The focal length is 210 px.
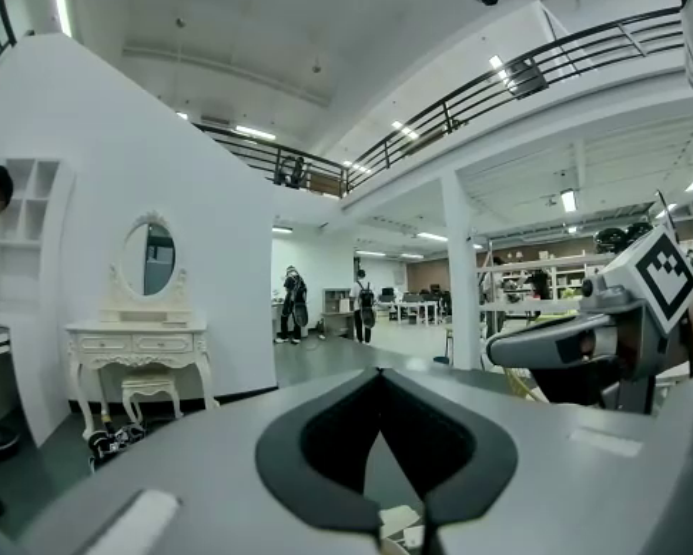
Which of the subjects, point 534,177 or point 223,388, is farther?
point 534,177

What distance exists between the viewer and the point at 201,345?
1.26m

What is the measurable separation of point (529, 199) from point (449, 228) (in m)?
2.63

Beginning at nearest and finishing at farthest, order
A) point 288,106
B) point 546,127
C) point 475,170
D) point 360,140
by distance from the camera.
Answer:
point 546,127
point 475,170
point 288,106
point 360,140

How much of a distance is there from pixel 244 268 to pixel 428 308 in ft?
17.71

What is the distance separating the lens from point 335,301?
5020 millimetres

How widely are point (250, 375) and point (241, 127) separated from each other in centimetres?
626.6

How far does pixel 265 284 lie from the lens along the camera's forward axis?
6.356 ft

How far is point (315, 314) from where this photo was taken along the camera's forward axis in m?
4.79

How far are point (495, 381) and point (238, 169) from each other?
3.15m

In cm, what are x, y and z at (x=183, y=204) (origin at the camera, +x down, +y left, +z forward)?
(-56.8, 134.9, 152.7)

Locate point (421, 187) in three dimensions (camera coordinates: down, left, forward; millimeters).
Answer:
(-1233, -1003, 2677)

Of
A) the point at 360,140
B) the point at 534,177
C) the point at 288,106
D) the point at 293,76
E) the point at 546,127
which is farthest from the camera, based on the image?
the point at 360,140

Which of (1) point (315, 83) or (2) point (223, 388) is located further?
(1) point (315, 83)

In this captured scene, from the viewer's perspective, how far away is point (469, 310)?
79.48 inches

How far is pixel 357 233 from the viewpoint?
17.502 feet

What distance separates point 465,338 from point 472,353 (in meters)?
0.19

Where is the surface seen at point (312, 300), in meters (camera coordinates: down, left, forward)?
(0.504, 0.743, 4.781)

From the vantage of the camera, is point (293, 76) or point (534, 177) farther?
point (293, 76)

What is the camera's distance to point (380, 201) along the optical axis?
3.24 metres

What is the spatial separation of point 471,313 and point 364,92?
483.8 centimetres

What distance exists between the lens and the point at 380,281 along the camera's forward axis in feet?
21.36

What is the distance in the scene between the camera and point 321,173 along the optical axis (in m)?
4.07
